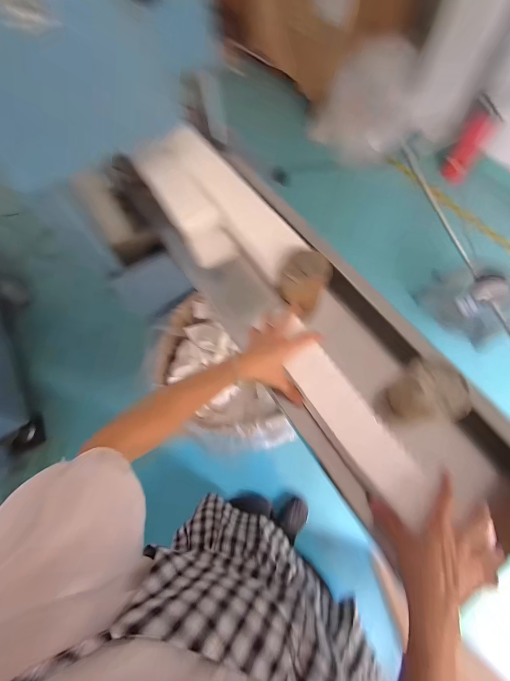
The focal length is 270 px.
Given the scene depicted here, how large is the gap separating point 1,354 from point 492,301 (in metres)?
2.61

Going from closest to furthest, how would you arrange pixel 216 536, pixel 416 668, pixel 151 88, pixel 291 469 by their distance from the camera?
pixel 416 668 < pixel 216 536 < pixel 151 88 < pixel 291 469

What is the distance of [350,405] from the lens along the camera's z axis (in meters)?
0.44

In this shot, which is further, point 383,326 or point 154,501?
point 154,501

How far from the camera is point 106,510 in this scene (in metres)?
0.26

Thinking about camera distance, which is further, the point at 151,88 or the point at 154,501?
the point at 154,501

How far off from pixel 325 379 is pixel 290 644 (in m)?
0.31

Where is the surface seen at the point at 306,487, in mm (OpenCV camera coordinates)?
(231, 656, 1226)

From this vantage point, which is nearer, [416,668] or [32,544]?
[32,544]

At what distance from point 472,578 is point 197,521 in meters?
0.40

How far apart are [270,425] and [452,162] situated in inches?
100.49

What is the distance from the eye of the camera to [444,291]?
1641 mm

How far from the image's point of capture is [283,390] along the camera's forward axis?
1.556 feet

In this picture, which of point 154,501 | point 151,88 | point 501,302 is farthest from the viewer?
point 501,302

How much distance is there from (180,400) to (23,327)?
1.64 meters

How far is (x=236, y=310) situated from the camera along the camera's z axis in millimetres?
1310

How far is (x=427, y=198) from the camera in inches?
88.82

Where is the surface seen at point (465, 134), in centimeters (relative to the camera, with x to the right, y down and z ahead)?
(155.4, -152.3, 202.4)

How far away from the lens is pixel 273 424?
0.90 m

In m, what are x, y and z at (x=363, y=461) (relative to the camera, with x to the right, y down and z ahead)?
(0.161, 0.179, 0.406)

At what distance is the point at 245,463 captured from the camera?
1196 mm

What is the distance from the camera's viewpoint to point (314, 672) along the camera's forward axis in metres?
0.24

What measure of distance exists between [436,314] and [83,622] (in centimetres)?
203.7
